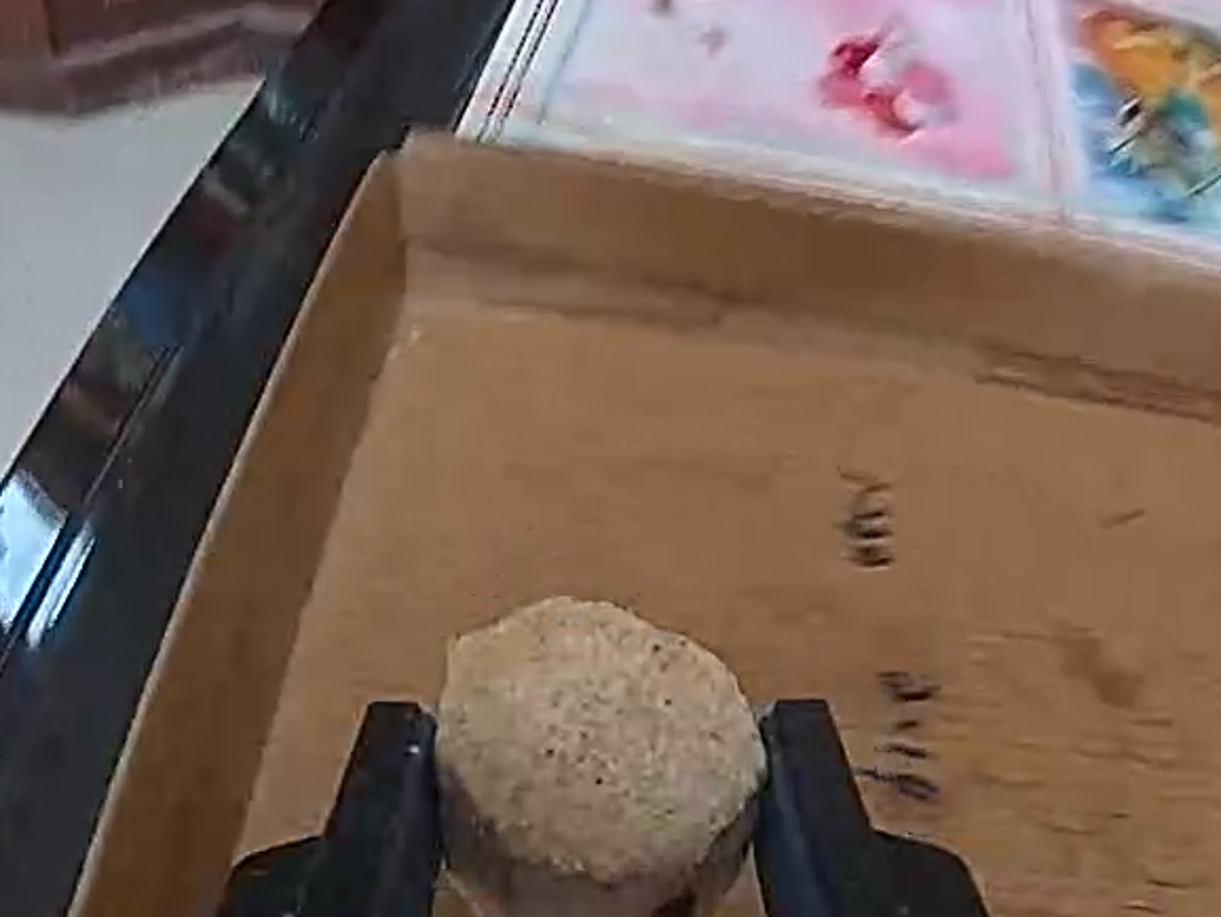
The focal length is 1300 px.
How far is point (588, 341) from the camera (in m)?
0.268
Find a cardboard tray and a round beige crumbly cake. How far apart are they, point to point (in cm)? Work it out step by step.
Cardboard tray: at (1080, 525), depth ≈ 24.6 cm
Round beige crumbly cake: at (598, 744), depth ≈ 10.9 cm
Gap in the image plane ≈ 9.6 cm
Depth gap = 24.6 - 10.9 = 13.7 cm
Straight-line distance = √(gap in the image plane² + depth gap²) = √(9.6² + 13.7²) = 16.7 cm
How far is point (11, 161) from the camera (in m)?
1.453
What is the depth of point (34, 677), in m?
0.210
